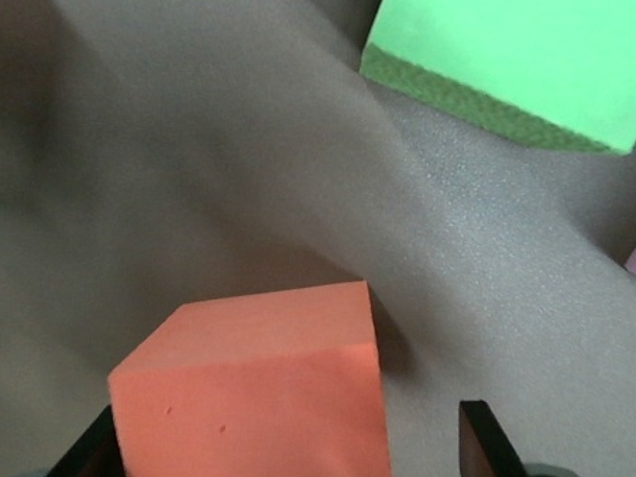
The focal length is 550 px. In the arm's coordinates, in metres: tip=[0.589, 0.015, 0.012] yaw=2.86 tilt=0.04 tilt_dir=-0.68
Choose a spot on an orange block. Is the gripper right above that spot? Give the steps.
Orange block: pixel (250, 417)
Going straight down, the gripper lands at: (300, 410)
Gap right in the image ≈ -0.007 m
Gap up in the image ≈ 0.020 m
Image right, in the arm's axes = (cos(yaw), sin(yaw)) = (cos(2.86), sin(2.86)) = (-0.961, 0.278)
Image up, in the arm's axes = (-sin(yaw), cos(yaw)) = (-0.278, -0.961)
Move = gap right × image right + gap up × image up = -0.007 × (-0.961, 0.278) + 0.020 × (-0.278, -0.961) = (0.001, -0.021) m
New position = tip + move = (0.589, 0.015) + (0.001, -0.021) = (0.590, -0.006) m
Length of the move = √(0.001² + (-0.021)²) = 0.021 m
Lined up (within 0.02 m)? 0.021 ≥ 0.02, so no
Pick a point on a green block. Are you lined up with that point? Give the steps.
Green block: pixel (535, 14)
Going straight down, the gripper lands at: (300, 410)
Gap right in the image ≈ 0.052 m
Gap up in the image ≈ 0.104 m
Image right, in the arm's axes = (cos(yaw), sin(yaw)) = (cos(2.86), sin(2.86)) = (-0.961, 0.278)
Image up, in the arm's axes = (-sin(yaw), cos(yaw)) = (-0.278, -0.961)
Move = gap right × image right + gap up × image up = 0.052 × (-0.961, 0.278) + 0.104 × (-0.278, -0.961) = (-0.079, -0.085) m
New position = tip + move = (0.589, 0.015) + (-0.079, -0.085) = (0.510, -0.070) m
Length of the move = √((-0.079)² + (-0.085)²) = 0.116 m
Lined up (within 0.02 m)? 0.116 ≥ 0.02, so no
